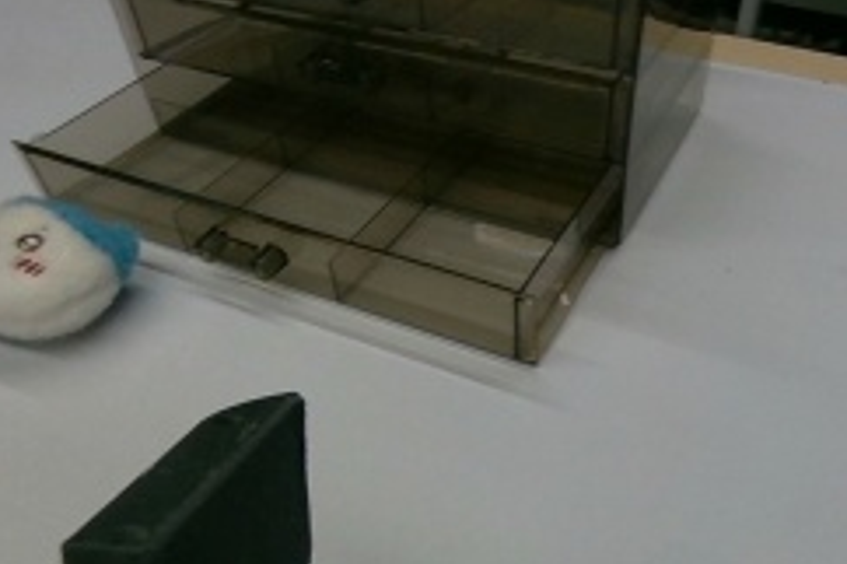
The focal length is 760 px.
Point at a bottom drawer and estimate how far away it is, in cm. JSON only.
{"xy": [432, 225], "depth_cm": 30.7}
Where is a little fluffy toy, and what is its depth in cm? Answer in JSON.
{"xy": [26, 267], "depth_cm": 24.3}
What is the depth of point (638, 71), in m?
0.252
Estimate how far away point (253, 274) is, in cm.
27.3
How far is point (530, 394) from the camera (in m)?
0.249
